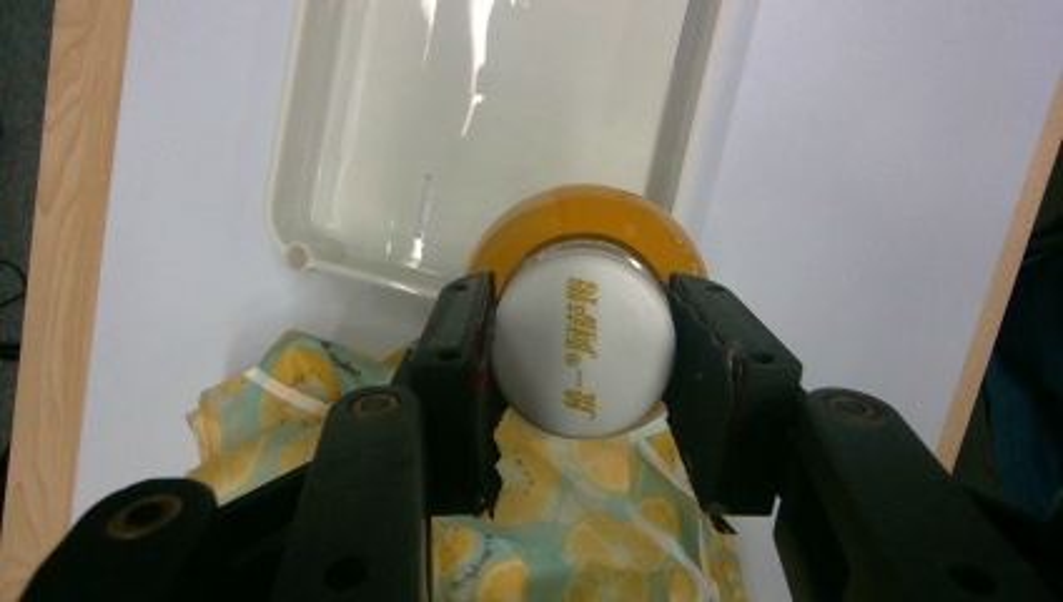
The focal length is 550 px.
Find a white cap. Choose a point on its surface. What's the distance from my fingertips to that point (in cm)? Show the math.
Where the fingertips would meet: at (577, 337), depth ≈ 11.4 cm
White cap: at (585, 332), depth ≈ 9.1 cm
Forward = object depth - fingertip depth = 9.1 - 11.4 = -2.3 cm
Right of the fingertips ≈ -0.1 cm
Down from the fingertips ≈ -0.2 cm
Straight-line distance = √(forward² + right² + down²) = √((-2.3)² + (-0.1)² + (-0.2)²) = 2.3 cm
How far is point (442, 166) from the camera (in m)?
0.305
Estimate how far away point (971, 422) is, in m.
0.339
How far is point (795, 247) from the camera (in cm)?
28.0
